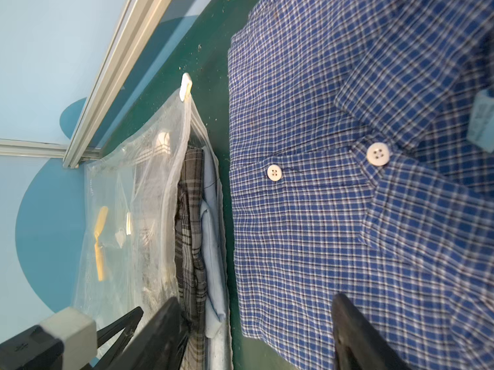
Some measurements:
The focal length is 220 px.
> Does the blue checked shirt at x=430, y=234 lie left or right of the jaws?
right
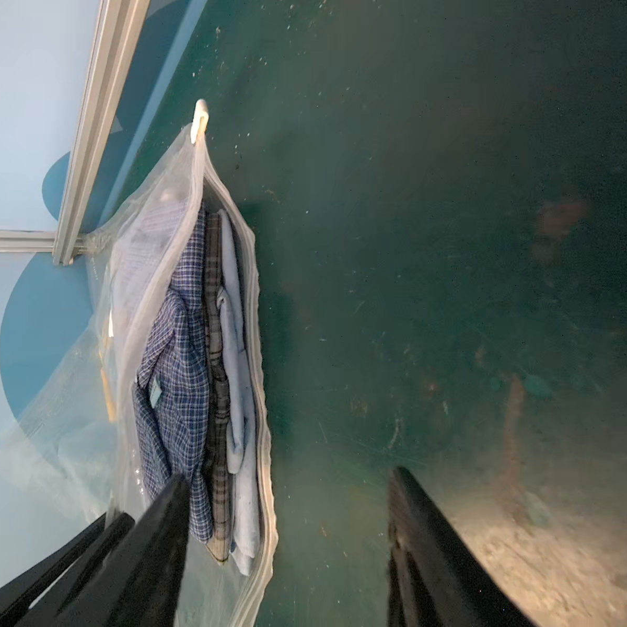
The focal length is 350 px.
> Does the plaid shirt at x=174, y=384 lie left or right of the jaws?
left
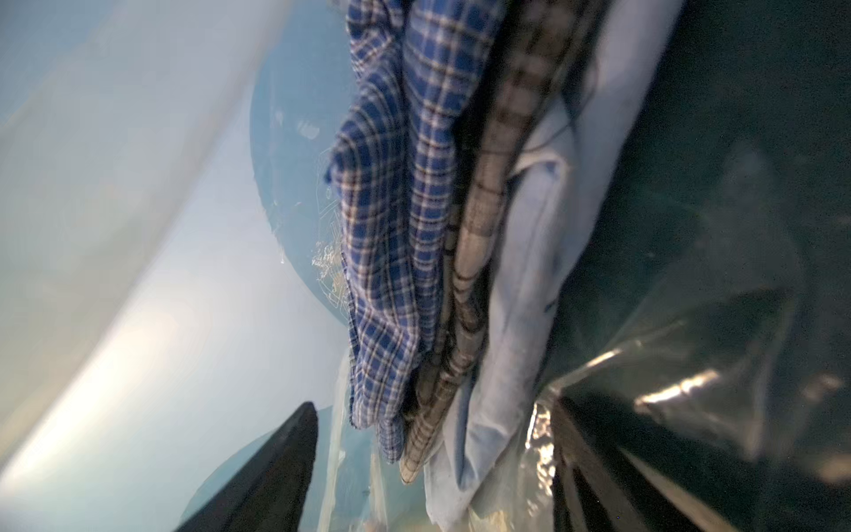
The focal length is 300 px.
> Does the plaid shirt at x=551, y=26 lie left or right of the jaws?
right
